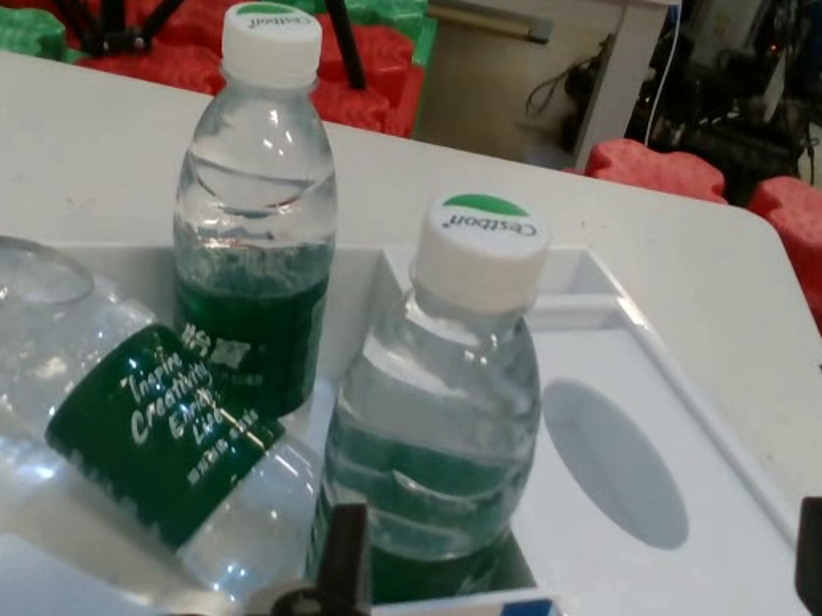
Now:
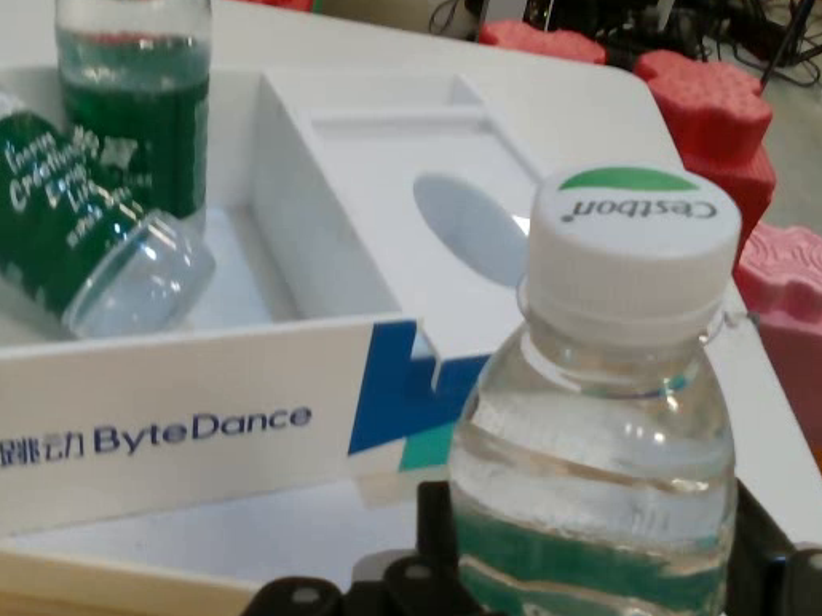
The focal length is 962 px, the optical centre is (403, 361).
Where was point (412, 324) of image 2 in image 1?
[547, 602]
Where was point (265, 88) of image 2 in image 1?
[383, 267]
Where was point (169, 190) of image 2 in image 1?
[279, 388]
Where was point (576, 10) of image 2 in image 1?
[681, 98]
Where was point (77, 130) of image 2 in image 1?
[188, 327]
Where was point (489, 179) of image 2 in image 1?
[624, 391]
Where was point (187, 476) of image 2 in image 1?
out of view
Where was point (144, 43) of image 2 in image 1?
[269, 248]
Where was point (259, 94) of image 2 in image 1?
[376, 272]
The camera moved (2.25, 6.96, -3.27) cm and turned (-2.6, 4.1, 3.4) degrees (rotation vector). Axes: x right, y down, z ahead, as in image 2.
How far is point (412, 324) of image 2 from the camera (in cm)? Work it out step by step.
Match in image 1: (547, 602)
Lens distortion: small
Corrected for the turn = (547, 602) rotated by (2.6, -4.1, -3.4) degrees = (489, 548)
Parallax in y = 548 - 324 = 224 px
Pixels from centre = 548 - 361 = 187 px
Depth = (focal length * move down - pixels from centre * move ahead) / parallax = (962 * 6.96 - 187 * (-3.27)) / 224 = (6695.52 - (-611.49)) / 224 = 7307.01 / 224 = 32.6 cm
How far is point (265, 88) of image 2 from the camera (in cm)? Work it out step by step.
Match in image 1: (383, 267)
Lens distortion: small
Corrected for the turn = (383, 267) rotated by (2.6, -4.1, -3.4) degrees = (307, 226)
Parallax in y = 226 - 88 = 138 px
Pixels from centre = 226 - 361 = -135 px
Depth = (focal length * move down - pixels from centre * move ahead) / parallax = (962 * 6.96 - (-135) * (-3.27)) / 138 = (6695.52 - 441.45) / 138 = 6254.07 / 138 = 45.3 cm
